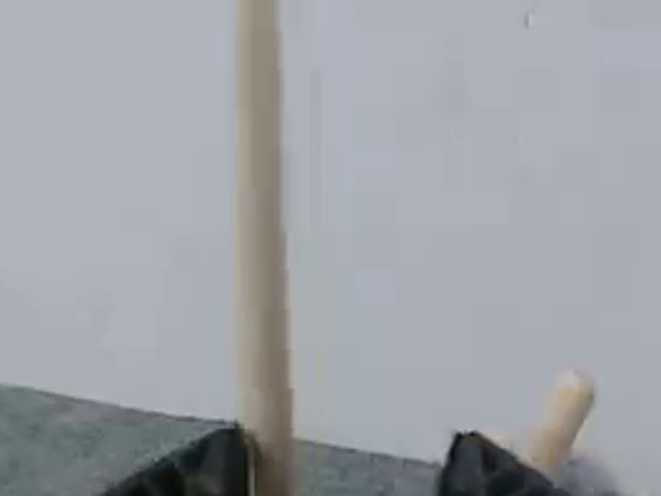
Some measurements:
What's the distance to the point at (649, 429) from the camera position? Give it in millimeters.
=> 408 millimeters
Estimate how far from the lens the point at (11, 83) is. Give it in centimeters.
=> 46.0 centimeters
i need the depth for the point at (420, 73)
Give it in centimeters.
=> 38.3 centimeters
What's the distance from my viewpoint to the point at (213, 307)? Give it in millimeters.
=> 474 millimeters
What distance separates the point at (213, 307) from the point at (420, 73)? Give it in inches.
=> 5.8 inches
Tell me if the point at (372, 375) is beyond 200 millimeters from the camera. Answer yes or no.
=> yes
